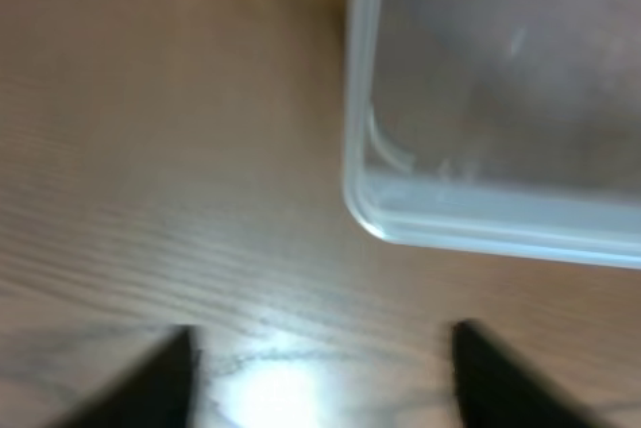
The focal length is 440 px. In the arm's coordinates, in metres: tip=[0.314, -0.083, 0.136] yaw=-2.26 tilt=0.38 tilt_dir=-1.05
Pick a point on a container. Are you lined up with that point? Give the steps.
Container: pixel (559, 89)
Spot straight below the gripper: (303, 218)
Error right in the image ≈ 0.144 m
Error up in the image ≈ 0.072 m
Image right, in the arm's axes = (cos(yaw), sin(yaw)) = (cos(-2.26), sin(-2.26)) = (-0.636, -0.772)
Image up, in the arm's axes = (-sin(yaw), cos(yaw)) = (0.772, -0.636)
Move = error right × image right + error up × image up = 0.144 × (-0.636, -0.772) + 0.072 × (0.772, -0.636) = (-0.036, -0.157) m
Target = tip + move = (0.314, -0.083) + (-0.036, -0.157) = (0.278, -0.240) m
Length of the move = √((-0.036)² + (-0.157)²) = 0.161 m
Lined up (within 0.02 m)? 0.161 ≥ 0.02, so no
